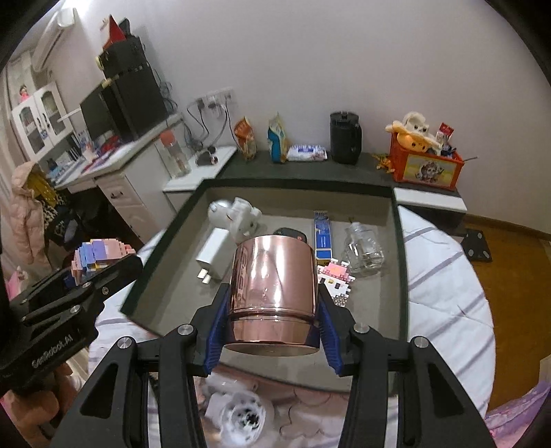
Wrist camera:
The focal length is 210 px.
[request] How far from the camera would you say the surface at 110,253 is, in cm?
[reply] 11.5 cm
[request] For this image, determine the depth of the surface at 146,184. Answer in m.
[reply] 0.900 m
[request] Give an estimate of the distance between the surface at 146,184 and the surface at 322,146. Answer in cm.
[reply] 91.3 cm
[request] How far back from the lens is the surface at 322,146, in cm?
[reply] 101.7 cm
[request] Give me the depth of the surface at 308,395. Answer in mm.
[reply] 156 mm
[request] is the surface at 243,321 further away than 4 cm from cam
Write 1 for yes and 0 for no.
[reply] 1
